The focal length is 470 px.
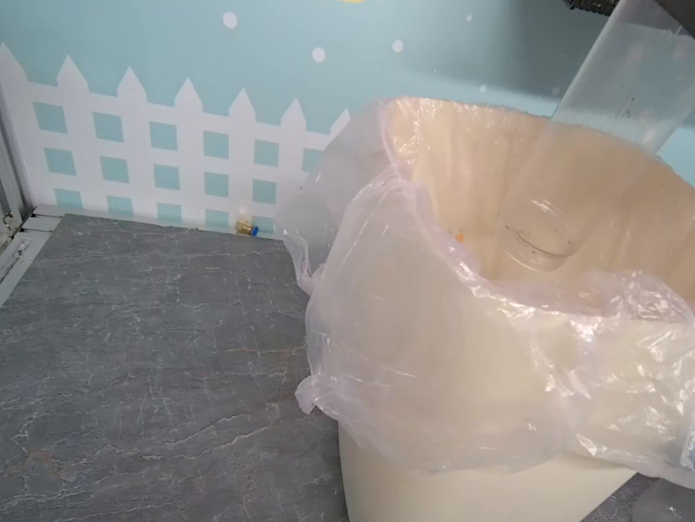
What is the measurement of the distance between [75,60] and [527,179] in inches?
19.17

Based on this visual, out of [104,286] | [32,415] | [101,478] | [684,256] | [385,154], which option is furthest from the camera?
[104,286]

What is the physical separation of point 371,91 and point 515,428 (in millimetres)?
469

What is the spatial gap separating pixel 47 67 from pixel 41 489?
413 millimetres

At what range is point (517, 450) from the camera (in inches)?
7.39

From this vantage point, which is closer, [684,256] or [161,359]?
[684,256]

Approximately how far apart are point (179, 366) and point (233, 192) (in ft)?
0.843

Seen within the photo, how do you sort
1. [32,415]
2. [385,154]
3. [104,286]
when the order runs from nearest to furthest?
[385,154] < [32,415] < [104,286]

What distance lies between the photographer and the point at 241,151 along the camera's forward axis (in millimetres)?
608

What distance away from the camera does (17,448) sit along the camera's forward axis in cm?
36.7

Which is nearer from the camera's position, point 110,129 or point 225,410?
point 225,410

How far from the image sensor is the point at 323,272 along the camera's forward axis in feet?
0.717

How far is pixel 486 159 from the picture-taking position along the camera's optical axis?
34.6cm

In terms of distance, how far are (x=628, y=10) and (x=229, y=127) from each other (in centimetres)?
46.5

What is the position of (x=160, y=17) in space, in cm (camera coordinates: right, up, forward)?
(-19.0, 23.2, 52.8)

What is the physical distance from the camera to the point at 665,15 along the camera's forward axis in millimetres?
196

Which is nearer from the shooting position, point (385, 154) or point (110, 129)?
point (385, 154)

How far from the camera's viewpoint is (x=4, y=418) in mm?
384

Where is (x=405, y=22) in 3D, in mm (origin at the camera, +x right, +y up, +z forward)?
(66, 242, 540)

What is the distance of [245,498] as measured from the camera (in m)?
0.360

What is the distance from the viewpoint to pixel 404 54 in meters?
0.557

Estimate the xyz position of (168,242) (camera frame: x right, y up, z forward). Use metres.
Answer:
(-0.212, 0.018, 0.587)

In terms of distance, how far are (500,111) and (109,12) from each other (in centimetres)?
42.0
